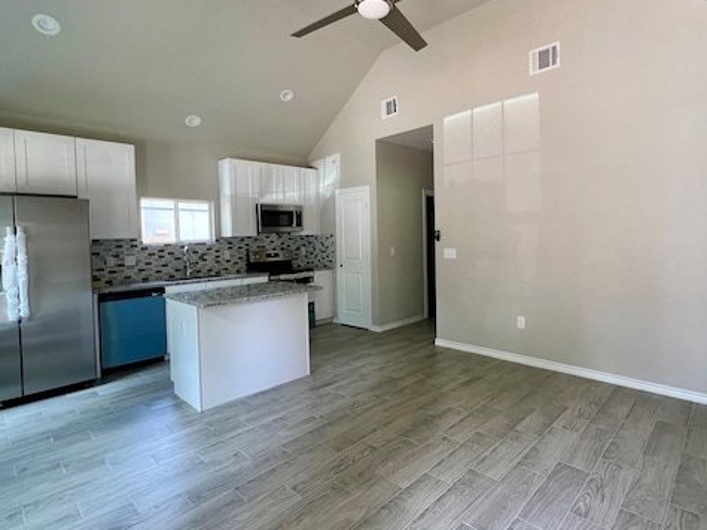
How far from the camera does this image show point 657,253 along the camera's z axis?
3078 mm

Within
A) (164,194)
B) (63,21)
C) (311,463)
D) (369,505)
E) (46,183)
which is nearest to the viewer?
(369,505)

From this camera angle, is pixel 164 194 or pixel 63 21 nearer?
pixel 63 21

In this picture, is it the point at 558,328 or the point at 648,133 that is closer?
the point at 648,133

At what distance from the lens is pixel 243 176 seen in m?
5.79

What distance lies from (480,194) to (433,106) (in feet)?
4.27

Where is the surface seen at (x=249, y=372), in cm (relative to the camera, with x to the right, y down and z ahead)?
(-93, 97, 368)

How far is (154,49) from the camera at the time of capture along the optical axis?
4.10 m

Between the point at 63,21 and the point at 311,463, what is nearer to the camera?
the point at 311,463

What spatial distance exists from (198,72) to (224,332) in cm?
310

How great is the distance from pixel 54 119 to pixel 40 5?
56.8 inches

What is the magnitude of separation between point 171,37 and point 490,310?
4490mm

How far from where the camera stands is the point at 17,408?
378 centimetres

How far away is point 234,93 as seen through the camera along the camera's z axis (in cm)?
500

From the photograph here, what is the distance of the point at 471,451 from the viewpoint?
8.52 ft

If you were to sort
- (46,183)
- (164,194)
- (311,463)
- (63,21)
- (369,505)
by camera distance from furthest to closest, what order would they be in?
(164,194) → (46,183) → (63,21) → (311,463) → (369,505)

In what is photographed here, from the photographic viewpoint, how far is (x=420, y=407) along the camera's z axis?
3250 mm

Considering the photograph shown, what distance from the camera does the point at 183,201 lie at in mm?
5588

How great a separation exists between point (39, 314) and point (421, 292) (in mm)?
4778

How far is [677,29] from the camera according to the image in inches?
110

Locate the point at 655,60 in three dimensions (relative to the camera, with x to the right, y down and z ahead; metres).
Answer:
(2.57, -1.74, 2.94)

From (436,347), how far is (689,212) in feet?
9.65

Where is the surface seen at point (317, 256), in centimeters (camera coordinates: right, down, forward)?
(-59, -17, 681)
